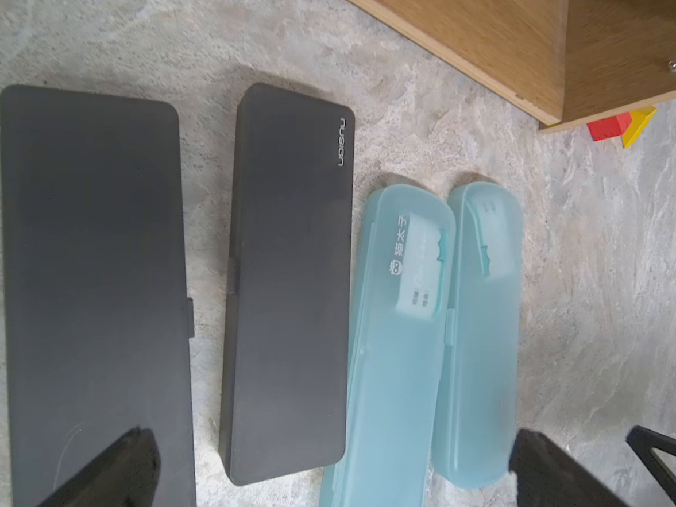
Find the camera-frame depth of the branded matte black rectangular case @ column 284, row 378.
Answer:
The branded matte black rectangular case @ column 284, row 378 sits about 206 mm away.
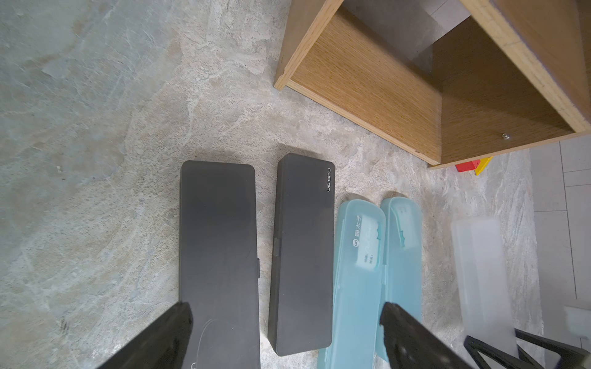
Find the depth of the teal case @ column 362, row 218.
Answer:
The teal case @ column 362, row 218 sits about 273 mm away.
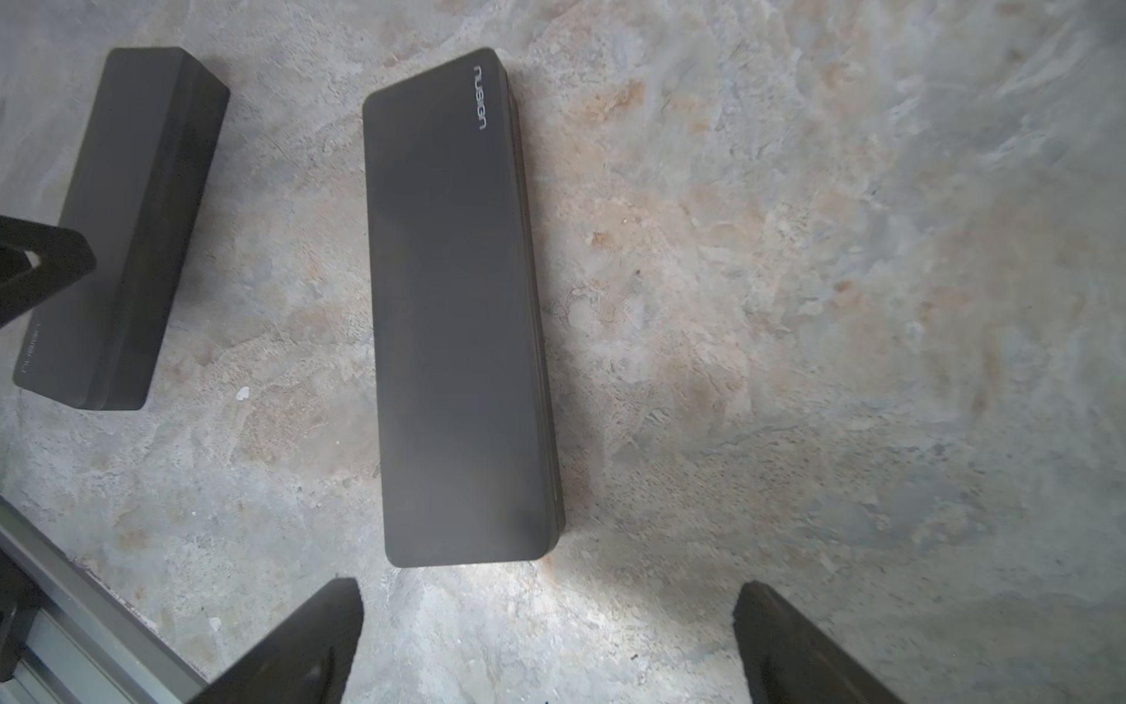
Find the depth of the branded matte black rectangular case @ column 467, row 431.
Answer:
The branded matte black rectangular case @ column 467, row 431 sits about 159 mm away.
